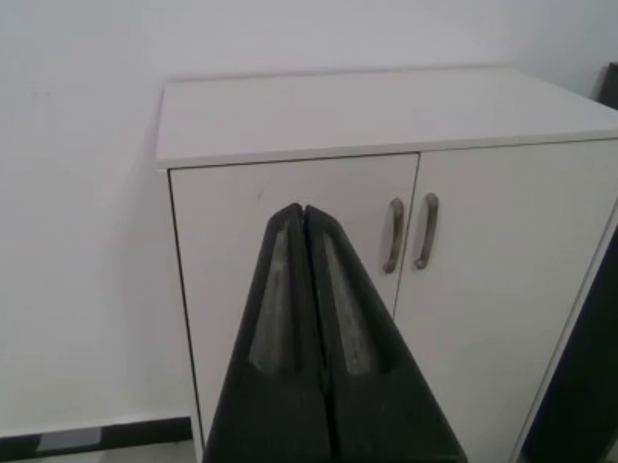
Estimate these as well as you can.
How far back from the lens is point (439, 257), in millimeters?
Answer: 599 mm or so.
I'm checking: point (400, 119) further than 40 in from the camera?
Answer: no
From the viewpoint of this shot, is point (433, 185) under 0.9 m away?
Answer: yes
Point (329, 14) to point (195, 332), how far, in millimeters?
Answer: ~446 mm
